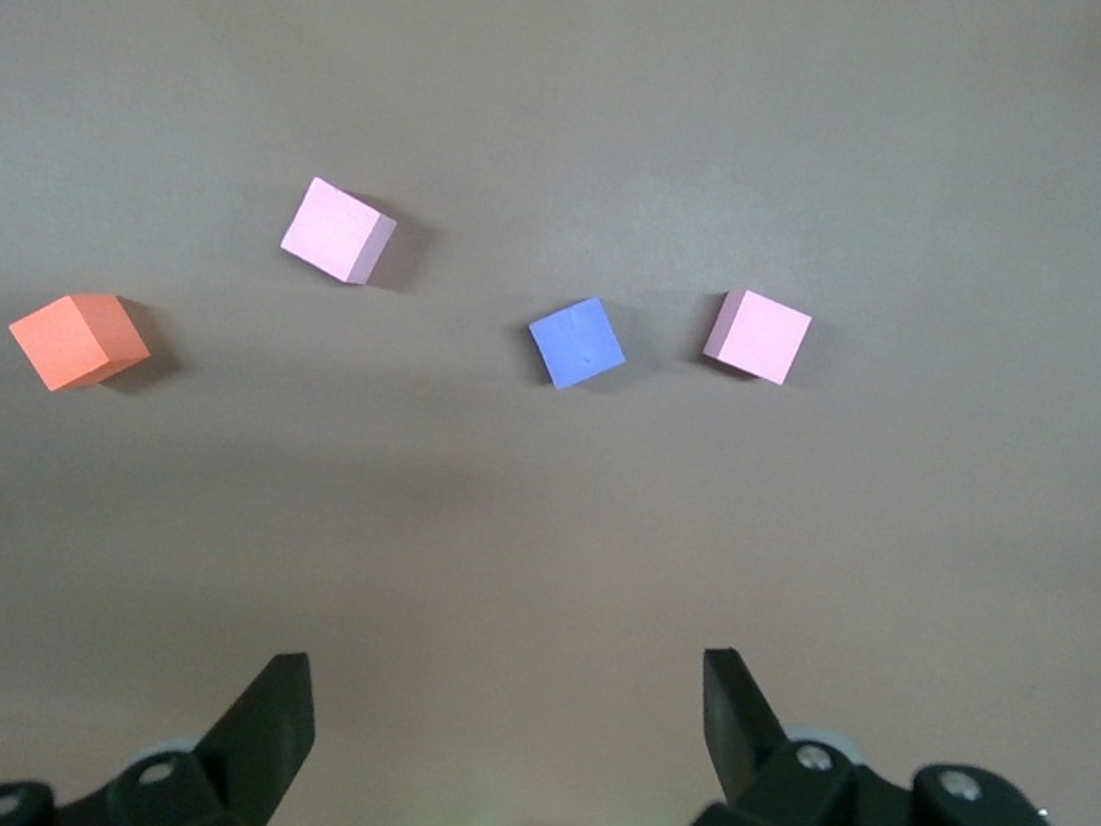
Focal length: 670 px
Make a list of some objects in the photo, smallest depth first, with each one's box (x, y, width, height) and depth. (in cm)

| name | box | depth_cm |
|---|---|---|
| pink cube | [280, 177, 116, 107] | 52.9 |
| pink cube | [704, 291, 108, 93] | 53.3 |
| blue cube | [530, 298, 96, 91] | 53.8 |
| orange cube | [9, 294, 141, 97] | 54.6 |

